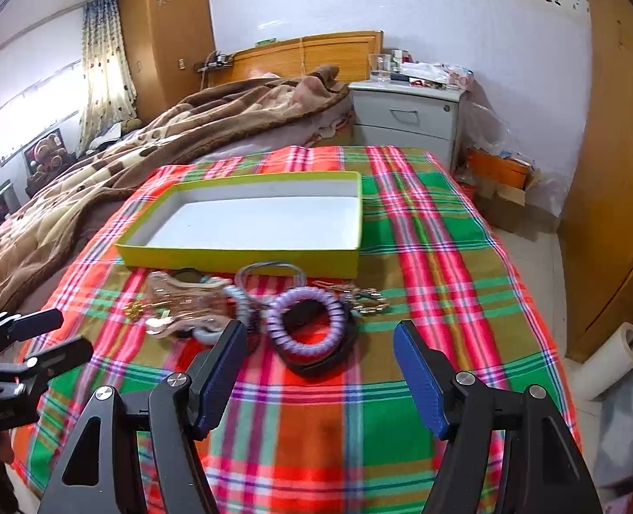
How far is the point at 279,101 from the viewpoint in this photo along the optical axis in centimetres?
103.5

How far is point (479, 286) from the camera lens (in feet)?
0.693

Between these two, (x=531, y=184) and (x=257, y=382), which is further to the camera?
(x=531, y=184)

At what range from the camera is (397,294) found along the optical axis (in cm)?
21.7

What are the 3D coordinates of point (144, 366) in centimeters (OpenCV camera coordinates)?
(-14.2, 9.0, 17.5)

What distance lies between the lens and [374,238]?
0.272 m

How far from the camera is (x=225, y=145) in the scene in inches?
25.57

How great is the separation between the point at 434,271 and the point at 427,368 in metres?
0.169

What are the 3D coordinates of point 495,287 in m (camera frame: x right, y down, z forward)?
(0.164, 0.028, 0.206)

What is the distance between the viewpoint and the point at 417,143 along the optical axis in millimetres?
853

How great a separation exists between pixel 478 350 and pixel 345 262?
129mm

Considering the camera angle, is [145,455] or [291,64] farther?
[291,64]

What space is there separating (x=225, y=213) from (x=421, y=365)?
1.016 ft

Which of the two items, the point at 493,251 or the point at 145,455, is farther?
the point at 493,251

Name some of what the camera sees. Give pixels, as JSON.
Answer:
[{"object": "lilac coiled hair tie", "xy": [307, 320]}, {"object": "gold chain", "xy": [369, 303]}]

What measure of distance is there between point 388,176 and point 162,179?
1.416 ft

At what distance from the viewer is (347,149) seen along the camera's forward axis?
1.507 feet

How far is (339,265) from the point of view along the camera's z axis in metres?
0.223
